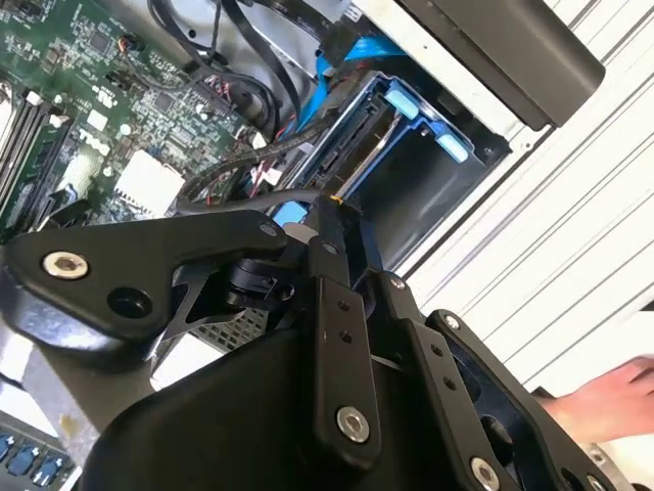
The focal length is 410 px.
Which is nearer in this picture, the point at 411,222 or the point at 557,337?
the point at 411,222

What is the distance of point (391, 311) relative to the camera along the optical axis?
112mm

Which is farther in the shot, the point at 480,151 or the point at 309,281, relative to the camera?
the point at 480,151

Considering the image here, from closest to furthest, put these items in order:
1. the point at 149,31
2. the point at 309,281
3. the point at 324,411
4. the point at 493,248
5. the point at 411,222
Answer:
the point at 324,411
the point at 309,281
the point at 411,222
the point at 149,31
the point at 493,248

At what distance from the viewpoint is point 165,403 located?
6.2cm

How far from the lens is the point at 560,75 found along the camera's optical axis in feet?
0.535

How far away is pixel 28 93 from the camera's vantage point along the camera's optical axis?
30.5cm

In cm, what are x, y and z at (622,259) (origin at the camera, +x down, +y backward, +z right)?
(1.4, -36.5, 27.1)

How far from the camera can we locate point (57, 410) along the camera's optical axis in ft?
0.208

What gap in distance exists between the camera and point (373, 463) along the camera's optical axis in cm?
6.2

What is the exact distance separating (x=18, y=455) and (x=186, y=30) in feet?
1.194

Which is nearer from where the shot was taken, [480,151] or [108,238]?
[108,238]

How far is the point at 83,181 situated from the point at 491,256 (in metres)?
0.369

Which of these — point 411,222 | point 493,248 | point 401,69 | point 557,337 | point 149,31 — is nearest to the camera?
point 401,69

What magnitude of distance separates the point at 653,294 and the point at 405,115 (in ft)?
1.134

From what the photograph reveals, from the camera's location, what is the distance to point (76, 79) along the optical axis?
1.031 feet

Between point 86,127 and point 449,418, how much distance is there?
0.359 metres

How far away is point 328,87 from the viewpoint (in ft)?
0.712

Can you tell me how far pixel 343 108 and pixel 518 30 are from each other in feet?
0.263

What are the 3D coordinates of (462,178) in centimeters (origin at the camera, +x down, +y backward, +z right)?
(-3.4, -21.0, 7.1)

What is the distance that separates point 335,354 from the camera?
0.255 ft

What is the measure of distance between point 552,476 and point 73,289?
94mm

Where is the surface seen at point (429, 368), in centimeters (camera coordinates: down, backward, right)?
(2.7, -8.6, 2.2)
